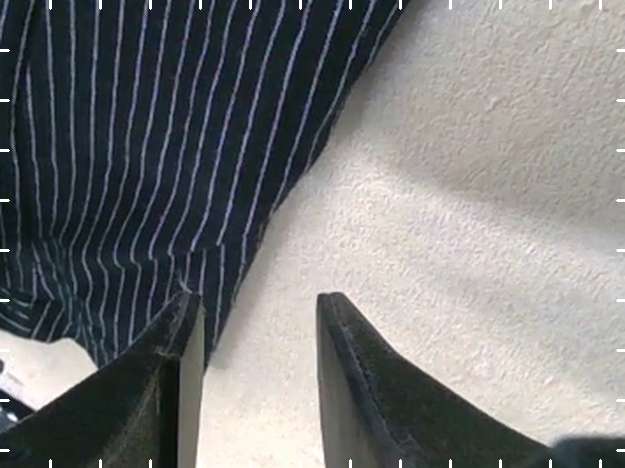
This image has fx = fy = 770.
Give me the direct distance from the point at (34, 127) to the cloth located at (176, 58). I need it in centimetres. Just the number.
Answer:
5.4
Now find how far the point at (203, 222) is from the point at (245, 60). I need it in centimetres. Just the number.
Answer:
4.7
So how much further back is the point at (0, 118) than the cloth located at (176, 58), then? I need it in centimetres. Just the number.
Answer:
3.4
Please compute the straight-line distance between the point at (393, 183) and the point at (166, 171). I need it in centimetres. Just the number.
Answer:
5.5
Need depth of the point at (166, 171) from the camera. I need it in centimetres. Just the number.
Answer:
18.2
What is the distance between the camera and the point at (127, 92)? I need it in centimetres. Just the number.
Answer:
17.5
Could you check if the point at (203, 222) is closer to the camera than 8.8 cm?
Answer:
no
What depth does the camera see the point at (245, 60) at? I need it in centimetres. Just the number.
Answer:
15.6
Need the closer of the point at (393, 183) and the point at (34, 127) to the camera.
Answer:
point at (393, 183)
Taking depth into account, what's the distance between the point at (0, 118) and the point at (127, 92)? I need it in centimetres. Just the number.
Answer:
4.5
